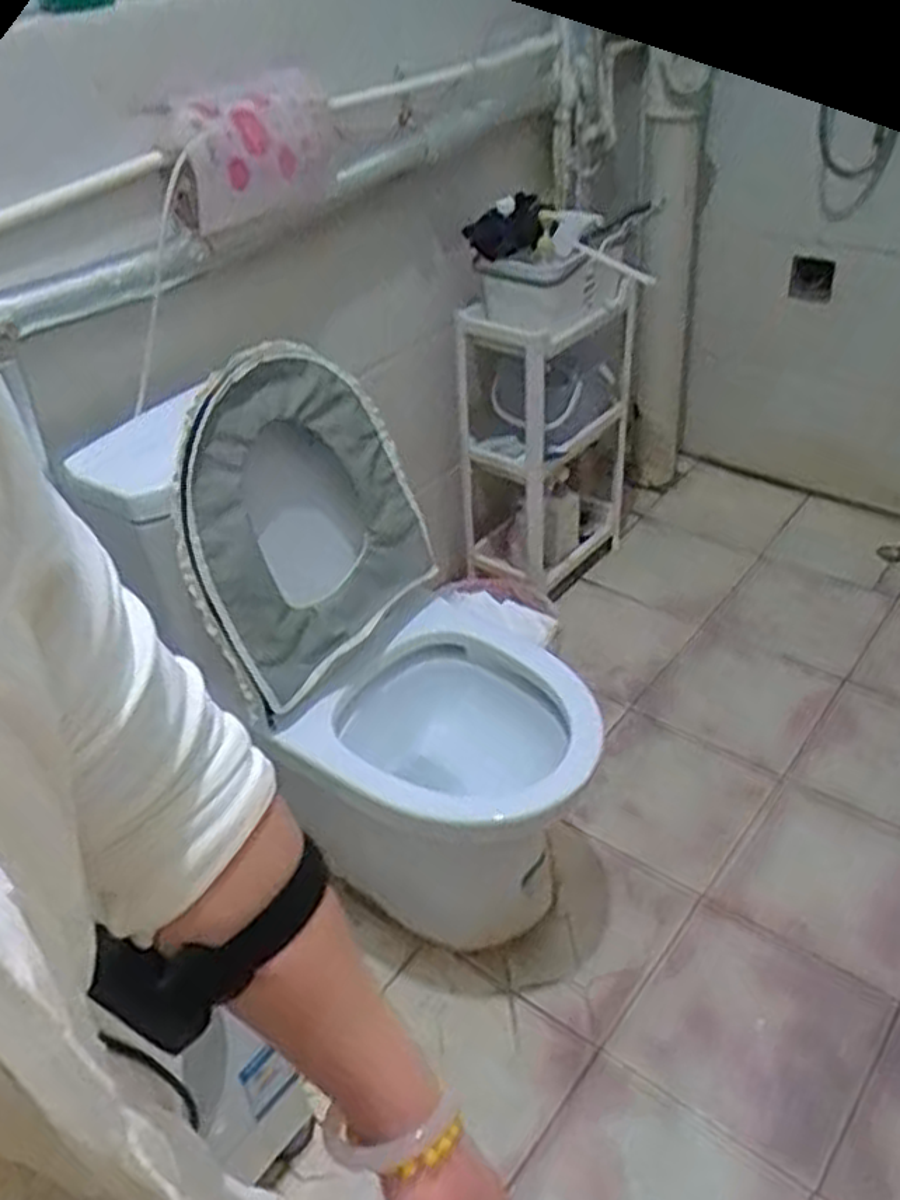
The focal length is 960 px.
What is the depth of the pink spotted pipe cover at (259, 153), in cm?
137.5
